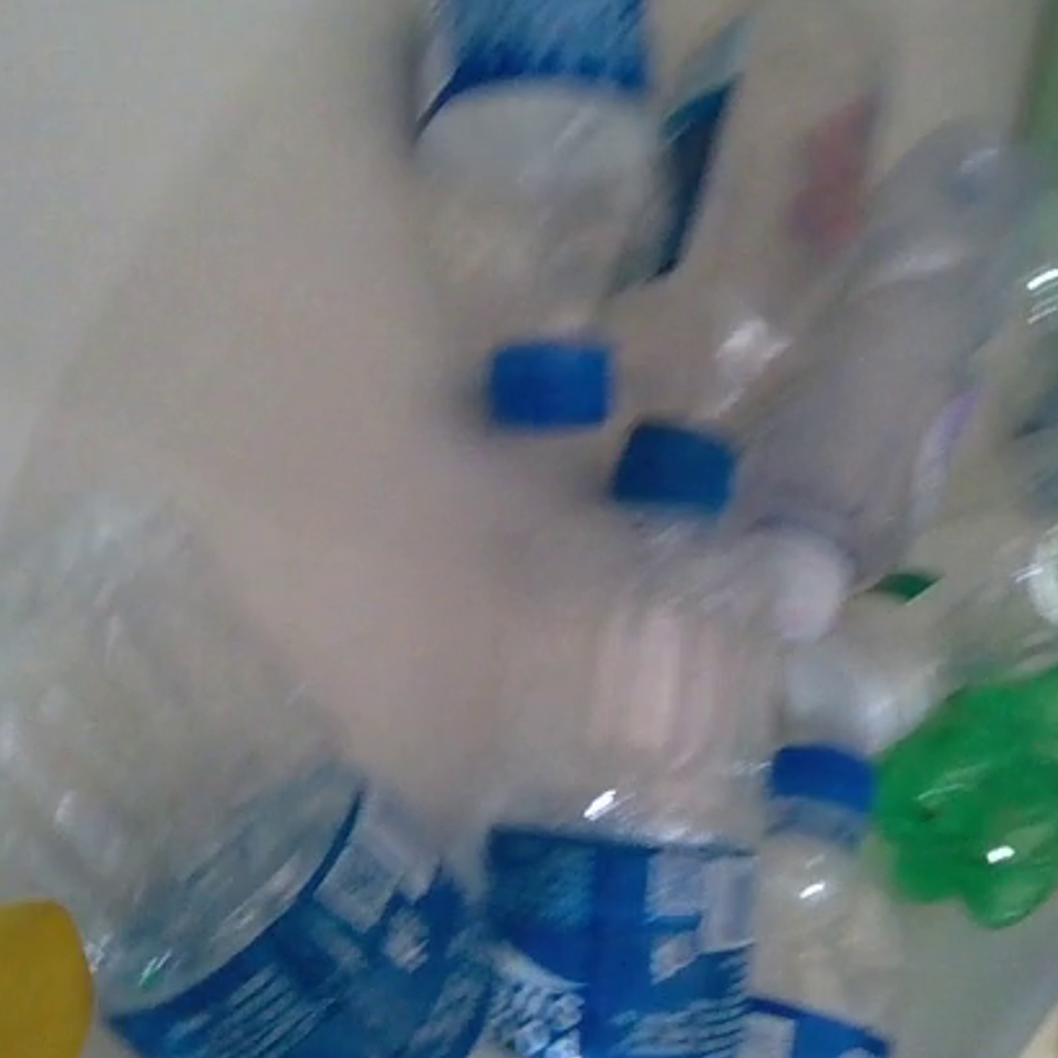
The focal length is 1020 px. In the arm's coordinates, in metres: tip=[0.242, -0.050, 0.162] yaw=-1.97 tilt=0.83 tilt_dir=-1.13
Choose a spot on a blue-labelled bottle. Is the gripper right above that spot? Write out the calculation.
Blue-labelled bottle: pixel (267, 924)
Spot straight below the gripper: (259, 847)
Gap right in the image ≈ 0.000 m
Gap up in the image ≈ -0.012 m
Image right, in the arm's axes = (cos(yaw), sin(yaw)) = (cos(-1.97), sin(-1.97)) = (-0.389, -0.921)
Image up, in the arm's axes = (-sin(yaw), cos(yaw)) = (0.921, -0.389)
Move = gap right × image right + gap up × image up = 0.000 × (-0.389, -0.921) + (-0.012) × (0.921, -0.389) = (-0.011, 0.005) m
Goal = tip + move = (0.242, -0.050) + (-0.011, 0.005) = (0.231, -0.045) m
Distance to move = √((-0.011)² + 0.005²) = 0.012 m
Lined up (within 0.02 m)? 0.012 < 0.02, so yes
